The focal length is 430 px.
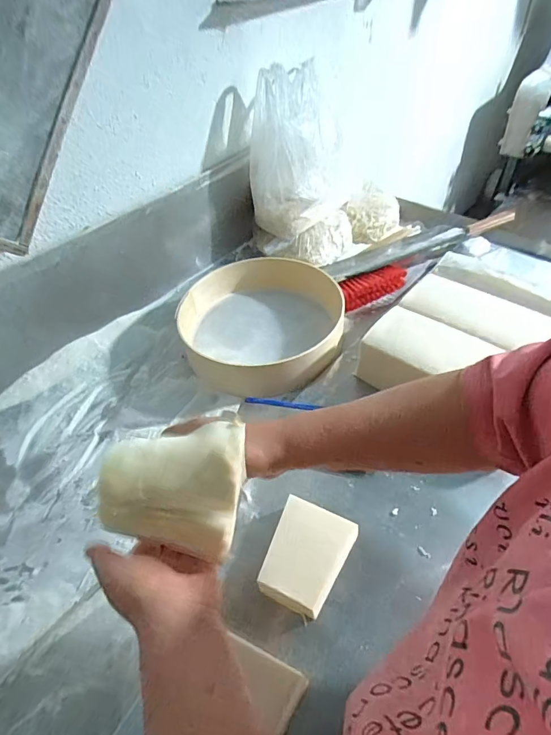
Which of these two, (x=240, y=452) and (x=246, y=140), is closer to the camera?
(x=240, y=452)

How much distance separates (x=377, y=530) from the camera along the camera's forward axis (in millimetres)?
528

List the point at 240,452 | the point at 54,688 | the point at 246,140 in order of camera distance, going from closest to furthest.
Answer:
the point at 240,452 < the point at 54,688 < the point at 246,140

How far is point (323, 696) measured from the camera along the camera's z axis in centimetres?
42.5

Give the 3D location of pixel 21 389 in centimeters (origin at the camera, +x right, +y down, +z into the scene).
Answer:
(-43.6, 3.8, 73.5)

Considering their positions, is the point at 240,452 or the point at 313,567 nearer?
the point at 240,452

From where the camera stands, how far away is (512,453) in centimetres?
31.8

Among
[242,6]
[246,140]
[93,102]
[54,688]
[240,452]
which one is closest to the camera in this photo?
[240,452]

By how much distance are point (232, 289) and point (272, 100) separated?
14.18 inches

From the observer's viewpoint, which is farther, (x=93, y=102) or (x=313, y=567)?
(x=93, y=102)

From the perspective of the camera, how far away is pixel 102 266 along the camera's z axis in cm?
78.1

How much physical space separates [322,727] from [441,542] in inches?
9.03

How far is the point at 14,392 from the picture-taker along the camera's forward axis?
2.404ft

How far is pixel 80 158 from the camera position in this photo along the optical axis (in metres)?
0.68

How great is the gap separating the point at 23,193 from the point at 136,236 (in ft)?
0.73

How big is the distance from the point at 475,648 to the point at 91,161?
0.78 m

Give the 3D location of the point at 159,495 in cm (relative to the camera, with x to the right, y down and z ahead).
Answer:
(-8.9, 9.8, 33.0)

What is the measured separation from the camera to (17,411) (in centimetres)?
71.2

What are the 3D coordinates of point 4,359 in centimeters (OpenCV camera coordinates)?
(-45.3, -1.3, 71.6)

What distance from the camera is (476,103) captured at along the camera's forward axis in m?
1.92

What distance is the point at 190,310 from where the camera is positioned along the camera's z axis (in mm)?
815

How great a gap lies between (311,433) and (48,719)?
0.39 meters

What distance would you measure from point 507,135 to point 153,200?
4.795ft
